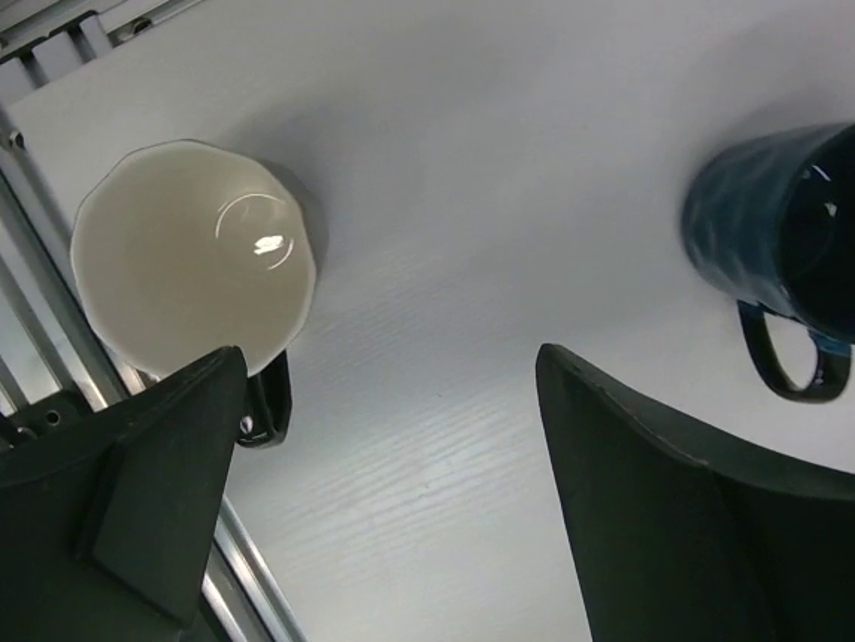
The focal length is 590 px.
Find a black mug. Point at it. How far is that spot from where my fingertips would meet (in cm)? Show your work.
Where the fingertips would meet: at (389, 361), depth ≈ 14.9 cm
Black mug: at (770, 206), depth ≈ 22.3 cm
Ahead = object depth - fingertip depth = 22.3 - 14.9 = 7.4 cm
Right of the fingertips ≈ 14.8 cm
Down from the fingertips ≈ -5.0 cm
Straight-line distance = √(ahead² + right² + down²) = √(7.4² + 14.8² + (-5.0)²) = 17.3 cm
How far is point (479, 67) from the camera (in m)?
0.293
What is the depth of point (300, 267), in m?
0.198
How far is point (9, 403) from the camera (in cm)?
32.1
